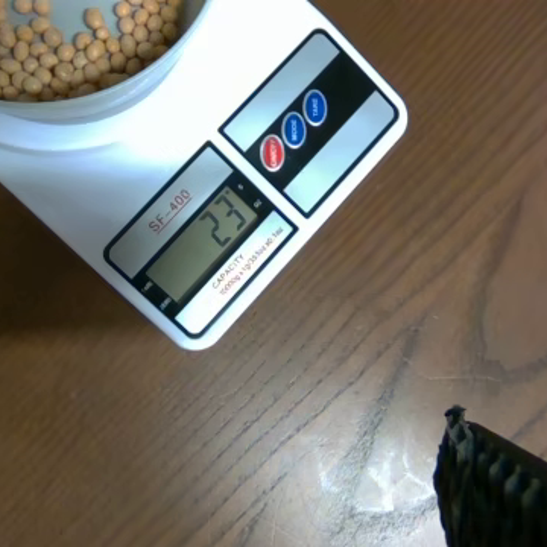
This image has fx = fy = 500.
The arm brings its fingertips to the blue TARE button at column 315, row 104 by translating the gripper 4.6 centimeters right, 4.4 centimeters up and 16.1 centimeters forward.
Relative to the gripper, the scale at column 186, row 187 is on the left.
In the camera picture, the jaws need to travel toward the scale at column 186, row 187 by going up.
For the fingertips to be even with the scale at column 186, row 187, the arm must advance 13.6 centimeters.
